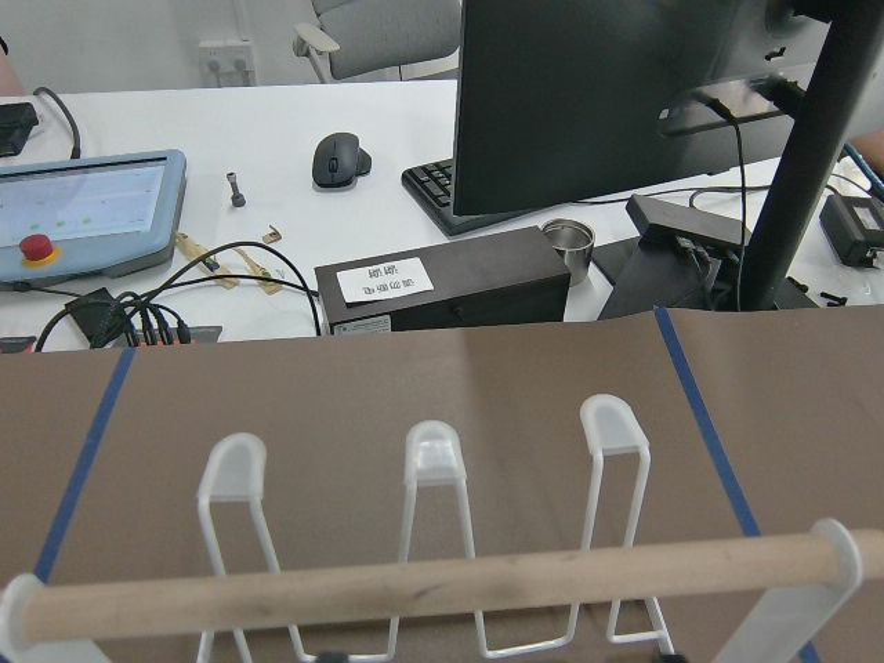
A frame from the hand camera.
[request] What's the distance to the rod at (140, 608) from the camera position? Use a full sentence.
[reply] The estimated depth of the rod at (140, 608) from the camera is 16.3 cm.
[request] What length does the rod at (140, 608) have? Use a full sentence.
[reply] In real life, the rod at (140, 608) is about 21.3 cm long.
